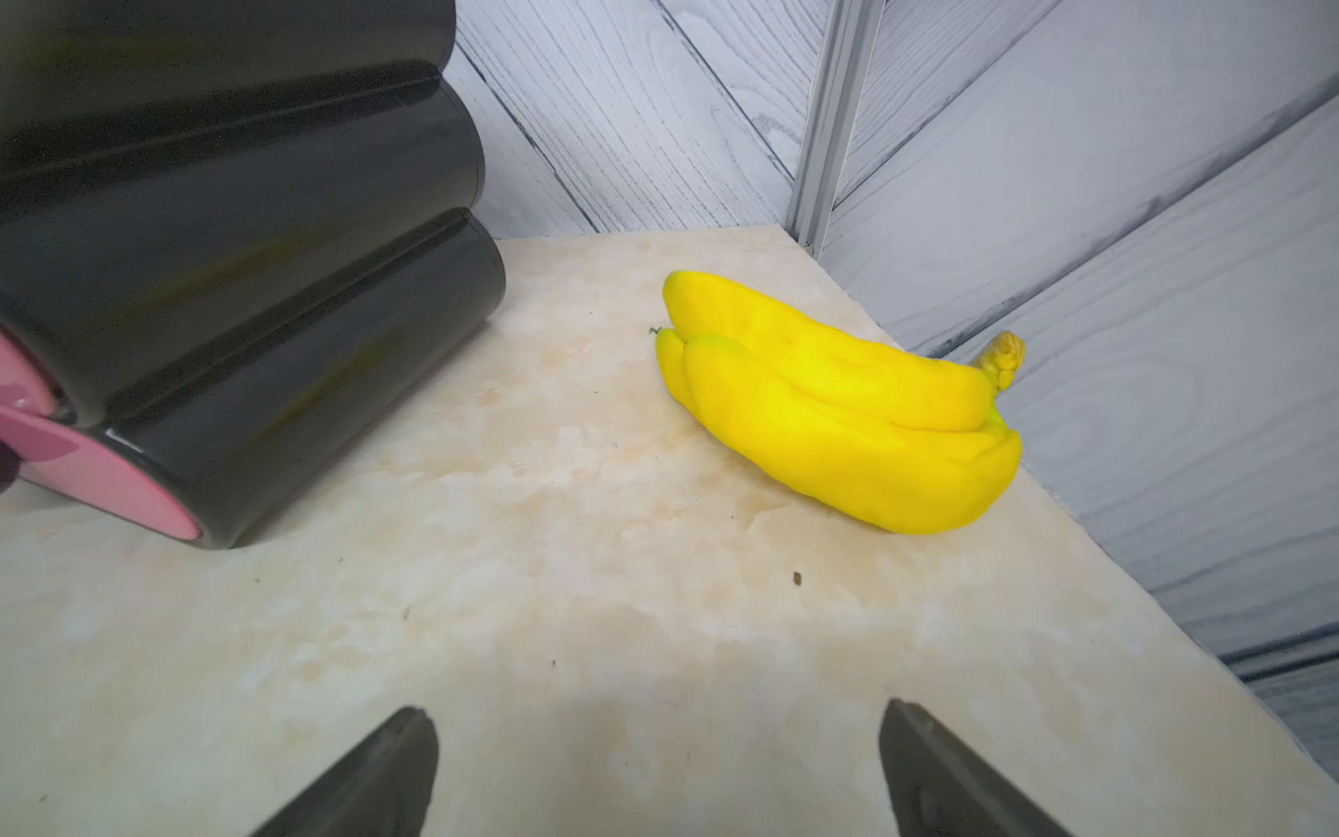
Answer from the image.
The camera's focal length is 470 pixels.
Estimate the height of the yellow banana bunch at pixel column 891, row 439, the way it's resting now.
6.5cm
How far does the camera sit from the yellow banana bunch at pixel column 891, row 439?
17.1cm
